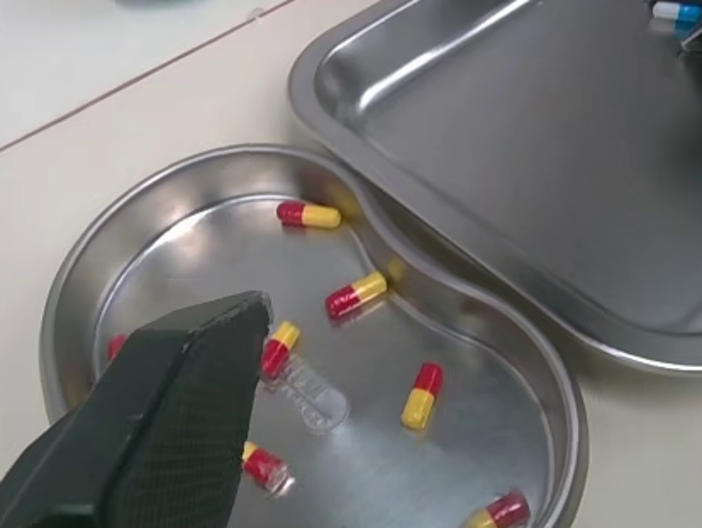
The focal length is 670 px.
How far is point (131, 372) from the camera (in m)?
0.07
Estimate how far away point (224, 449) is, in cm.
8.3
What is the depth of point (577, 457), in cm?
16.3
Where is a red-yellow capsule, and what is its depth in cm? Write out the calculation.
Pixel: (429, 379)
Edge pixels: (410, 429), (435, 365)
Apparent span = sqrt((435 - 410)**2 + (429 - 365)**2) = 69 px
Actual span ~ 2.0 cm
Distance = focal length * actual span / apparent span = 670 * 2.0 / 69 = 19.4 cm
